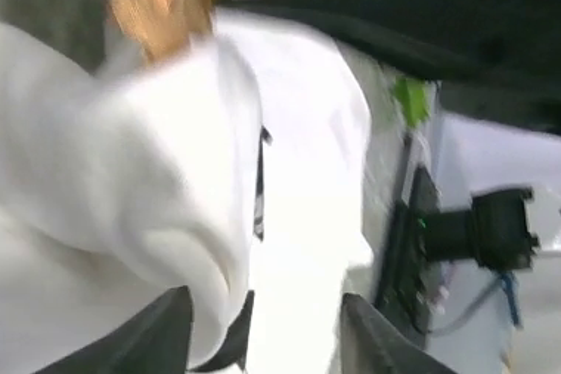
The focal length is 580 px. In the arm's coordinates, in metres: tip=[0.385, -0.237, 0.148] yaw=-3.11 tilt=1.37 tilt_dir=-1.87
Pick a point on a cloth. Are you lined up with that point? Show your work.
Cloth: at (31, 250)
Going straight down, the gripper lands at: (3, 332)
Error right in the image ≈ 0.002 m
Error up in the image ≈ 0.031 m
Image right, in the arm's axes = (cos(yaw), sin(yaw)) = (cos(-3.11), sin(-3.11)) = (-1.000, -0.032)
Image up, in the arm's axes = (-sin(yaw), cos(yaw)) = (0.032, -1.000)
Move = error right · image right + error up · image up = 0.002 · (-1.000, -0.032) + 0.031 · (0.032, -1.000) = (-0.001, -0.031) m
Goal = tip + move = (0.385, -0.237) + (-0.001, -0.031) = (0.384, -0.268) m
Length of the move = √((-0.001)² + (-0.031)²) = 0.031 m
Lined up (within 0.02 m)? 0.031 ≥ 0.02, so no
